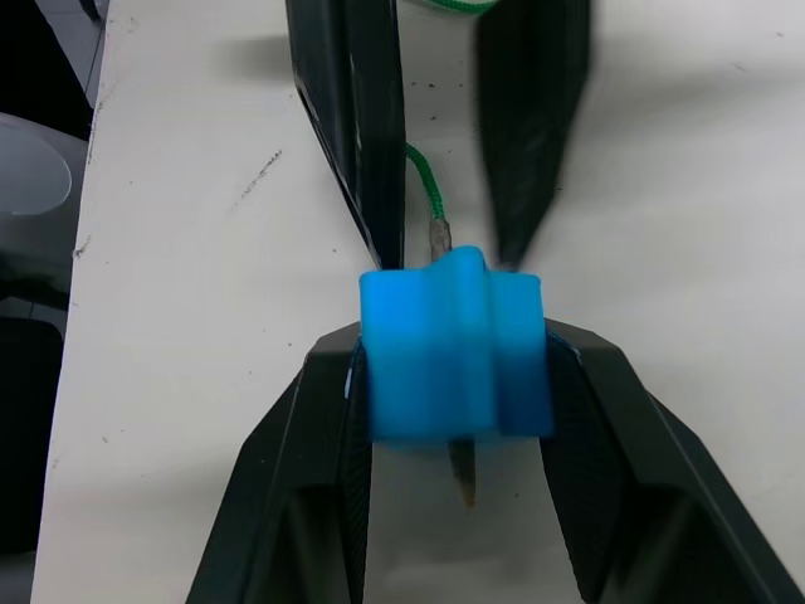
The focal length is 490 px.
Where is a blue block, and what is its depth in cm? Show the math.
Position in the image: (454, 327)
Edge pixels: (447, 254), (462, 435)
Size in the image = √((462 − 447)² + (435 − 254)²) = 182 px
True size ≈ 2.7 cm
Distance from the camera = focal length × true size ÷ size in the image = 490 × 2.7 ÷ 182 = 7.3 cm
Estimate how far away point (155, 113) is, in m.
0.13
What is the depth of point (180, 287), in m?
0.11
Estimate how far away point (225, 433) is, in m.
0.10
